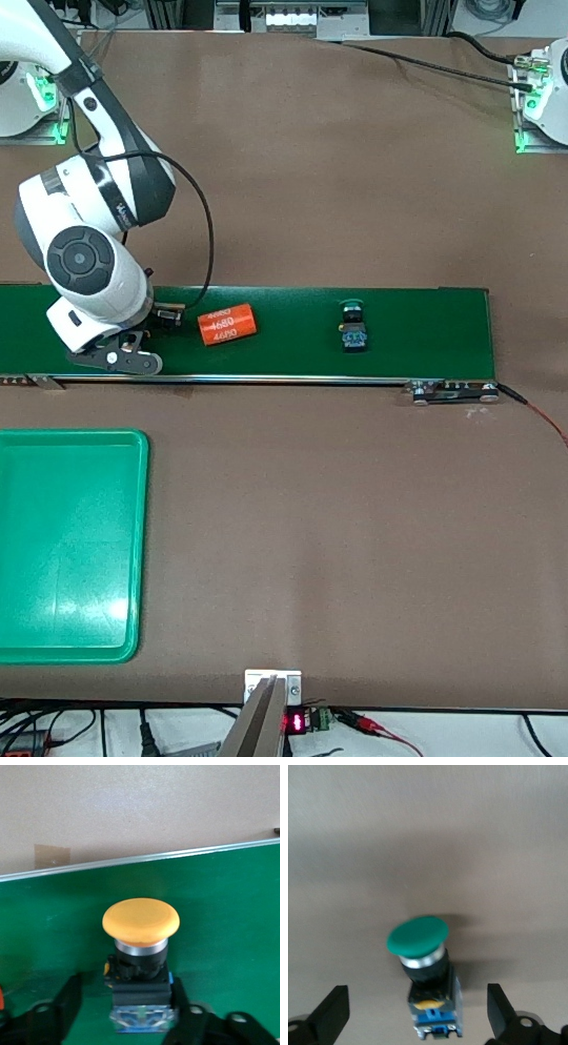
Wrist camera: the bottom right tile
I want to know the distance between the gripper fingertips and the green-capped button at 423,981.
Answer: approx. 2.2 cm
